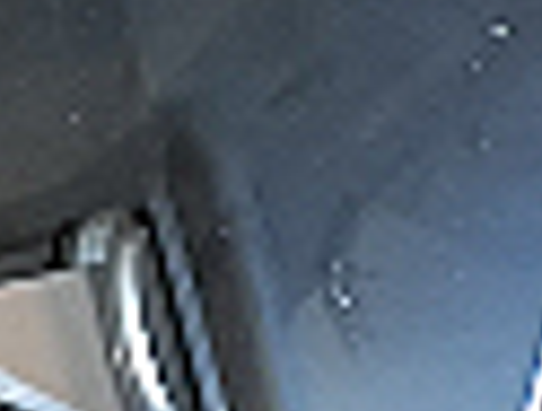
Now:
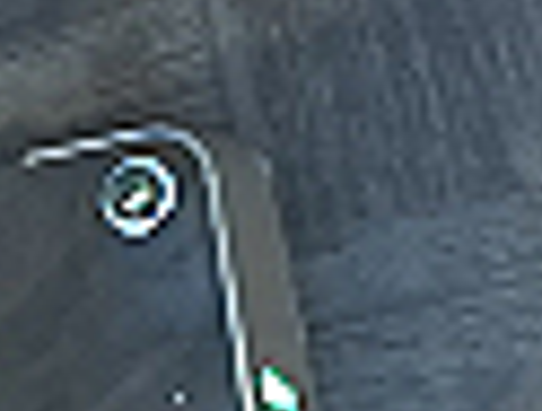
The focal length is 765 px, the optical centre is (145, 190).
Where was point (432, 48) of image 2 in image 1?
out of view
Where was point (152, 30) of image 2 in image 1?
out of view
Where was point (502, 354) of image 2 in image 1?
out of view
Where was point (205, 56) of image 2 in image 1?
out of view
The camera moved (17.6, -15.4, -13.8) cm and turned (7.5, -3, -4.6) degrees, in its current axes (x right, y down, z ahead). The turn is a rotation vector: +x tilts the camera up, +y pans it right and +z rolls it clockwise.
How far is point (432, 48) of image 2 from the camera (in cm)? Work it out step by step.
Same point in image 1: out of view, so can't triangulate
Estimated depth ≈ 77.7 cm
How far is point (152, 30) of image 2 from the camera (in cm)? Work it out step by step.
Same point in image 1: out of view, so can't triangulate
Estimated depth ≈ 88.9 cm
